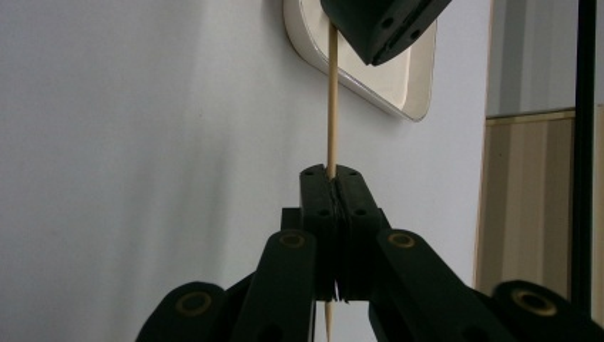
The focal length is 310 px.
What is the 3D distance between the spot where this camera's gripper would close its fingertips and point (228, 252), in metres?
0.05

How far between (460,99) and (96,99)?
14.17 inches

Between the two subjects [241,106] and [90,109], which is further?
[241,106]

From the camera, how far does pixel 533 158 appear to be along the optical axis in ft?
3.37

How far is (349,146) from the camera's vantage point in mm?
199

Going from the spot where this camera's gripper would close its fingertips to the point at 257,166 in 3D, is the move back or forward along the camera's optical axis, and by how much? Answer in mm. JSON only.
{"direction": "forward", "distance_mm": 33}

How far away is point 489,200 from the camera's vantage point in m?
1.10

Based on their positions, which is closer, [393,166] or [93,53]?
[93,53]

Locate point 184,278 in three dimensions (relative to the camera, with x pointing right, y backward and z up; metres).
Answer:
(-0.045, -0.119, -0.042)

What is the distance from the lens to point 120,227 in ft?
0.34

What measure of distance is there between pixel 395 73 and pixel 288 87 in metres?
0.11

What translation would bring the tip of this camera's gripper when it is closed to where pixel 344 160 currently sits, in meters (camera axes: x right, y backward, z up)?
(0.018, -0.082, 0.013)

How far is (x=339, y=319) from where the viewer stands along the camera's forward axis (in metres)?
0.19

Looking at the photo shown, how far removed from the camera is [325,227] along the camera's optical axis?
7.5 cm

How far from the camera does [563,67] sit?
109.2cm

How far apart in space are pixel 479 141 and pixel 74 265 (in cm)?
43.7

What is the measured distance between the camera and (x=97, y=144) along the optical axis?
0.10m

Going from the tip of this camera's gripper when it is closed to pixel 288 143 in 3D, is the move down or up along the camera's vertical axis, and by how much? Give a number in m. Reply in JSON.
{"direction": "up", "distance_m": 0.021}

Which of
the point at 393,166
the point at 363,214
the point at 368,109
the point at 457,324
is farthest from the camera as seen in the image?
the point at 393,166

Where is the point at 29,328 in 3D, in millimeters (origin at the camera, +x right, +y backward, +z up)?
(-77, -87, -44)

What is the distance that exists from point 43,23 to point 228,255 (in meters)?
0.10

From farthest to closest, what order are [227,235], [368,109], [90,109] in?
[368,109] > [227,235] > [90,109]

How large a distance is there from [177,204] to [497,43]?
150.5cm

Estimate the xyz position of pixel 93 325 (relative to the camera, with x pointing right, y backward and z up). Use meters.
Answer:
(-0.066, -0.098, -0.049)

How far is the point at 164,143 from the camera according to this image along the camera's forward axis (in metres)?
0.11

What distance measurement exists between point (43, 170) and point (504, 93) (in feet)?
4.76
